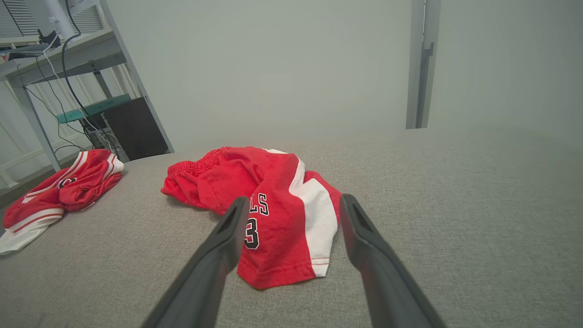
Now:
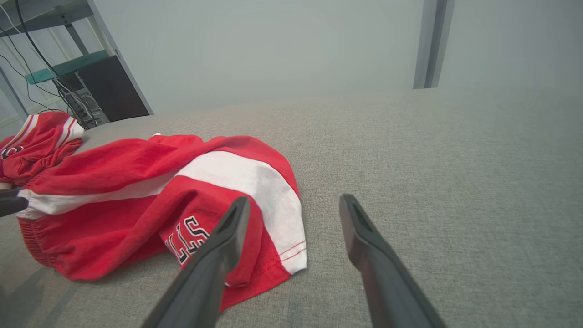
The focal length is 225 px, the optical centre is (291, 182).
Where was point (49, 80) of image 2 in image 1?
[77, 120]
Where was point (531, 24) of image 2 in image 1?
[503, 72]
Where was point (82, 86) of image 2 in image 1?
[106, 125]
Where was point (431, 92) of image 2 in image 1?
[420, 131]
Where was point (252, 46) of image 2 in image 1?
[266, 94]
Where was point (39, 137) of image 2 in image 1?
[89, 170]
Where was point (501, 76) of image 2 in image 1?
[483, 115]
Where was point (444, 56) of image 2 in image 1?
[431, 100]
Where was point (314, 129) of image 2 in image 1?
[325, 163]
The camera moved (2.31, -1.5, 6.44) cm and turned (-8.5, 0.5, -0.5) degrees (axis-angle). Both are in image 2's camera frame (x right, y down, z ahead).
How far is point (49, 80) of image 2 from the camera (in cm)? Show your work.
In image 1: (77, 120)
Lens distortion: too large to triangulate
Estimated depth ~ 105.5 cm
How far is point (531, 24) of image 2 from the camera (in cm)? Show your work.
In image 1: (503, 72)
Lens distortion: too large to triangulate
Estimated depth ~ 49.0 cm
